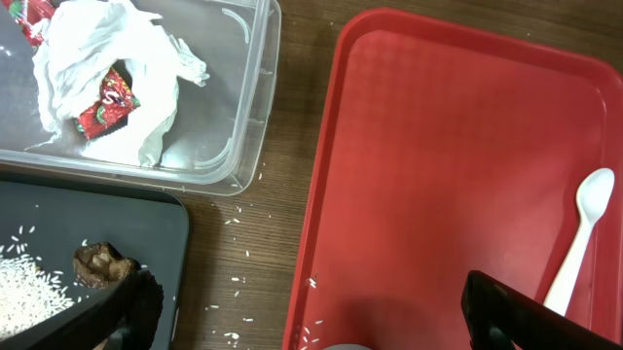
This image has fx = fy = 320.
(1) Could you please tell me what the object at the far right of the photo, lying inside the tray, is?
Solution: It is a white spoon.
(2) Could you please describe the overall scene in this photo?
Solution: Several trays and containers sit on a dark wooden surface, including a large red tray, a dark tray with white rice-like grains, and a clear plastic container holding crumpled white tissue and shiny red wrappers. Some grains are scattered between the trays, and dark gripper fingers show at the bottom edge.
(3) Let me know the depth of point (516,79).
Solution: 314mm
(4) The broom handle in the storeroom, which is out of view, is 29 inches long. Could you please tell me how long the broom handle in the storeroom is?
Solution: The broom handle is 29 inches long.
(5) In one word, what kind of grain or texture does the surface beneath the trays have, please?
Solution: Wooden
